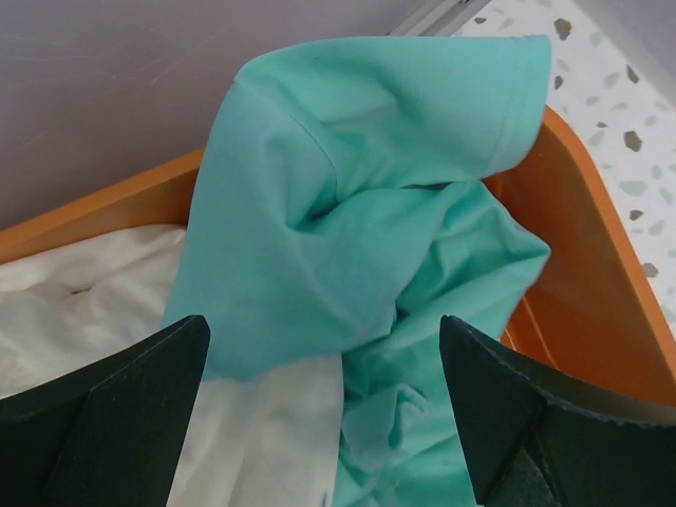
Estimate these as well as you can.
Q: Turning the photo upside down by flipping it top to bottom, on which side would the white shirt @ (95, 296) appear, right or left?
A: left
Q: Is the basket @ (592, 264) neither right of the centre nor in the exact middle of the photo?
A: no
